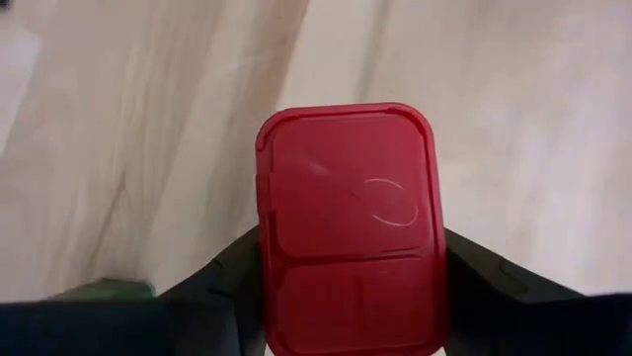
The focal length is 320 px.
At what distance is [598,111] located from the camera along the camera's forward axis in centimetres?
18.4

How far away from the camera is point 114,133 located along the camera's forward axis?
0.588ft

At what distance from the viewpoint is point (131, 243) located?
0.571 feet

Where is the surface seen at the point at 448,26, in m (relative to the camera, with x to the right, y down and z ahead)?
(0.077, -0.091, 0.188)

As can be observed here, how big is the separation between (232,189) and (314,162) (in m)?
0.111

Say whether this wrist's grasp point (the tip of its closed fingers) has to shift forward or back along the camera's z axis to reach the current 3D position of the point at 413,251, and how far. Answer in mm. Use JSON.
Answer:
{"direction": "back", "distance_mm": 34}

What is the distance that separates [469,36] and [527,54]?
0.036 meters

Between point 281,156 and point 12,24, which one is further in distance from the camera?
point 12,24

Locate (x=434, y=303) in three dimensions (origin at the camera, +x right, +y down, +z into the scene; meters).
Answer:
(0.027, 0.029, 0.075)

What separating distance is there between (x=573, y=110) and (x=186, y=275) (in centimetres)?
23.9

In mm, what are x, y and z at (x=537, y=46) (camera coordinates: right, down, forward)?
(130, -78, 187)

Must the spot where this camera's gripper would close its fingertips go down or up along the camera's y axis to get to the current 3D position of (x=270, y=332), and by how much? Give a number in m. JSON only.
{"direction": "down", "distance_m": 0.017}

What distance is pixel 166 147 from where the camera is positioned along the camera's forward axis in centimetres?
17.9

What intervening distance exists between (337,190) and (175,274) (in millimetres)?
136

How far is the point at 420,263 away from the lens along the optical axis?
2.96 inches

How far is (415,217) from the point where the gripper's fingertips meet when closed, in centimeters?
3.6

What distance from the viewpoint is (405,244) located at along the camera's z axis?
75 mm

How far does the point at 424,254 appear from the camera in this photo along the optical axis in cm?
7.5

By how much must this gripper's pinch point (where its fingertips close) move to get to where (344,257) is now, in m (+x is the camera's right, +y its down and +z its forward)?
(-0.005, 0.000, -0.035)

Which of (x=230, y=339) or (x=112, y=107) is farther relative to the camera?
(x=112, y=107)

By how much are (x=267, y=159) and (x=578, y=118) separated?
0.197 meters

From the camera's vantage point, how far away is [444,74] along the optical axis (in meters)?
0.185

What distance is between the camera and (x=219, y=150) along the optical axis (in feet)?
0.588

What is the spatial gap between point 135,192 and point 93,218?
0.089 feet
